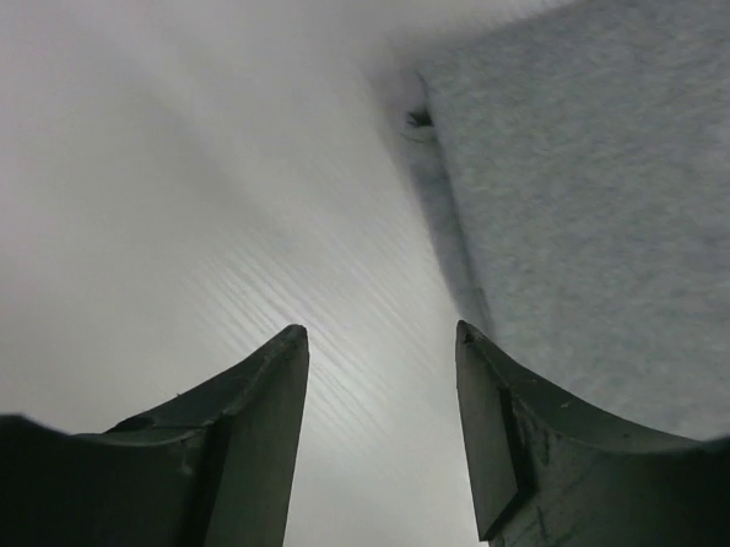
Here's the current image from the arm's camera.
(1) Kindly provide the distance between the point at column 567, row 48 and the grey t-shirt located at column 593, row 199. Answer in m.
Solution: 0.067 m
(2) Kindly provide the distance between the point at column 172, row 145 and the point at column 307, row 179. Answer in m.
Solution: 0.059 m
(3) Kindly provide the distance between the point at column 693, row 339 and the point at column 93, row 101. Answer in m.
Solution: 0.308 m
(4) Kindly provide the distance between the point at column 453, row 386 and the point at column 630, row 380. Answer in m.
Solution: 0.096 m
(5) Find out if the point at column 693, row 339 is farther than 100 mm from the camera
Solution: yes
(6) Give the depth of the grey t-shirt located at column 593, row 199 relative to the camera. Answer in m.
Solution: 0.219 m
